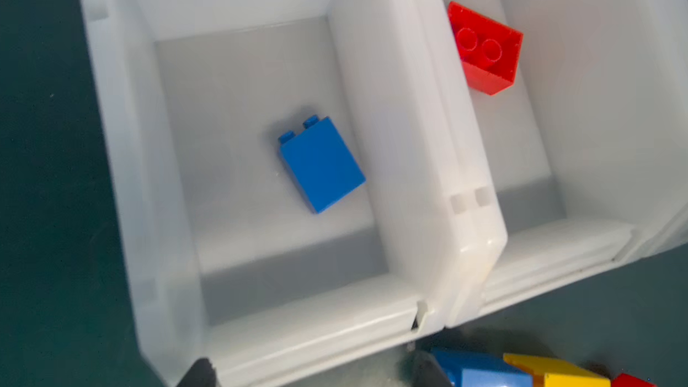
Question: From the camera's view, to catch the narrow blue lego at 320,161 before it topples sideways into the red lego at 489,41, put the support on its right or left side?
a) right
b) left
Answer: a) right

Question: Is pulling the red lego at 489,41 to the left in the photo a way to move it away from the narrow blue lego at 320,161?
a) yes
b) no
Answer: b) no

